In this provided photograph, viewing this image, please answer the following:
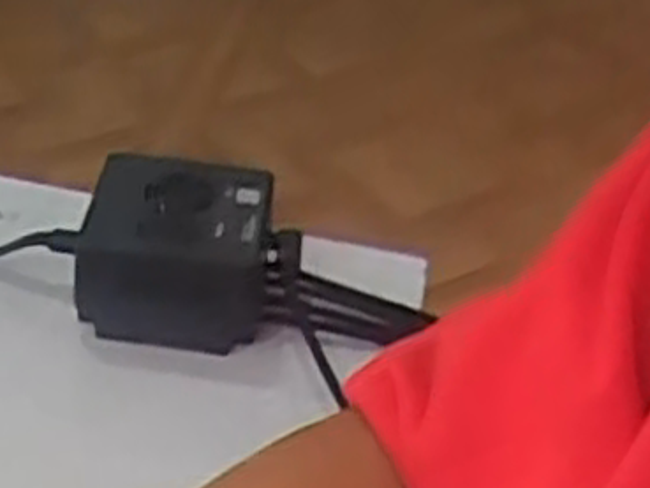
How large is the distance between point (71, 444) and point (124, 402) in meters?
0.029

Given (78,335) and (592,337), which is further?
(78,335)

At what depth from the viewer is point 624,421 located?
0.292 meters

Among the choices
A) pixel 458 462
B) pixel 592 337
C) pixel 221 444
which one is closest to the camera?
pixel 592 337

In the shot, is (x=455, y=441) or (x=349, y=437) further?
(x=349, y=437)

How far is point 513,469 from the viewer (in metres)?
0.319

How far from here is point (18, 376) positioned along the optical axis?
19.81 inches

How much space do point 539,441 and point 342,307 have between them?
254 mm

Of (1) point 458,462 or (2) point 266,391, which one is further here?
(2) point 266,391

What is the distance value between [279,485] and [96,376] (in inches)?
6.88

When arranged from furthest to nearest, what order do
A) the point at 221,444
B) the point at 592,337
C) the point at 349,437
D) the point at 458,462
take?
the point at 221,444
the point at 349,437
the point at 458,462
the point at 592,337

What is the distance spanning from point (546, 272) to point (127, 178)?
0.844ft

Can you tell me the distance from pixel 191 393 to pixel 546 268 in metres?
0.216

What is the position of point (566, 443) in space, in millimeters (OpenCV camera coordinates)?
(58, 48, 305)

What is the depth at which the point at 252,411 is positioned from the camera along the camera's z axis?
0.516 m

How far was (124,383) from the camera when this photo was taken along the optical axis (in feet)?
1.671

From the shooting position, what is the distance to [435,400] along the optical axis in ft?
1.139

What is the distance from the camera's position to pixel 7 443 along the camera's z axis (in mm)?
481

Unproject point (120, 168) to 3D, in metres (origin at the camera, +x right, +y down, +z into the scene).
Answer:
(-0.093, -0.034, 0.552)

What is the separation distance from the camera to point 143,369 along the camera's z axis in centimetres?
51.4

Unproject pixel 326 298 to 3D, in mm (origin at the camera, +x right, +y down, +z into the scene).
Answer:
(0, 25, 562)

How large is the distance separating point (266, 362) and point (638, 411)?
0.260m

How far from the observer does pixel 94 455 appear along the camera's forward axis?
485mm
